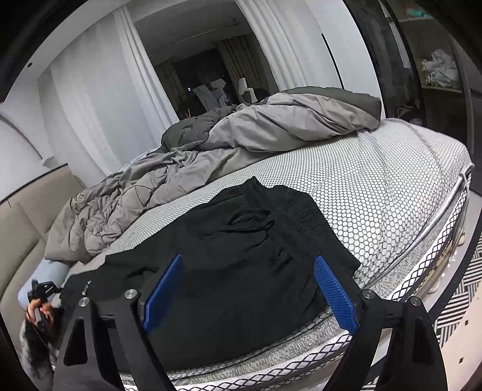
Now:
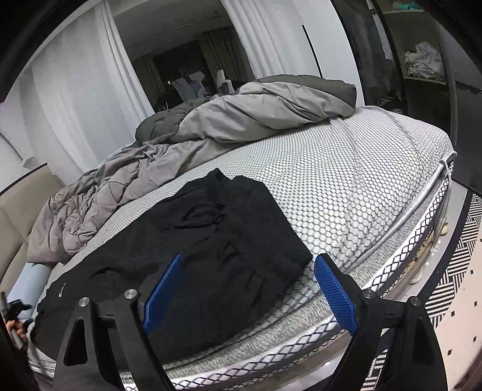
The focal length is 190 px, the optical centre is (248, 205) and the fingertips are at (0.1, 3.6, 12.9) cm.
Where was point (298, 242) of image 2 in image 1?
[345, 250]
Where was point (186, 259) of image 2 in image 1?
[237, 263]
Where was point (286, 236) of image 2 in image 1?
[332, 244]
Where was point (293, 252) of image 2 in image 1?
[342, 257]
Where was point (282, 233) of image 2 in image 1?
[329, 241]
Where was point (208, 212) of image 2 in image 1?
[253, 218]
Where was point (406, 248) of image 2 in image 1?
[430, 256]
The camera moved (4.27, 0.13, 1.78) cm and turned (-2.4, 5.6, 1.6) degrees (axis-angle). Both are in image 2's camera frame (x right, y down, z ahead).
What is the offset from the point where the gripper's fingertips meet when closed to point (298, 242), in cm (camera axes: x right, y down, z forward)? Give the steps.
In image 1: (345, 250)
Lens distortion: too large to triangulate
Depth ~ 19.5 cm
Right of the camera ~ 5.3 cm
Down from the camera ~ 3.9 cm
From the fingertips = (right, down, depth) - fingertips = (5.3, 3.9, 19.5) - (0.1, 3.6, 12.9) = (5.2, 0.3, 6.6) cm
Between the fingers? no
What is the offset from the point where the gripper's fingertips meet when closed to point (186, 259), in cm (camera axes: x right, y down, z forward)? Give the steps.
In image 1: (237, 263)
Lens distortion: too large to triangulate
Depth ~ 23.8 cm
Right of the camera ~ -8.2 cm
Down from the camera ~ 7.1 cm
From the fingertips = (right, down, depth) - fingertips = (-8.2, 7.1, 23.8) - (0.1, 3.6, 12.9) = (-8.3, 3.5, 10.9) cm
Between the fingers? no
